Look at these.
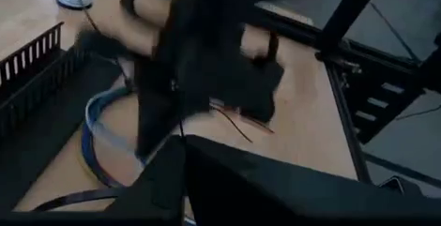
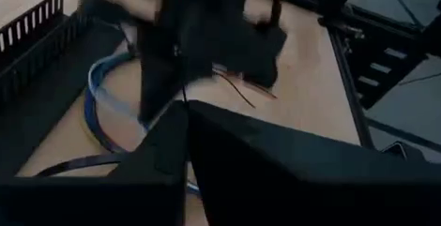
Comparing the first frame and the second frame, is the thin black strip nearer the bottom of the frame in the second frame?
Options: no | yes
no
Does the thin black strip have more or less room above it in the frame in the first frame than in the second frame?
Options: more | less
more
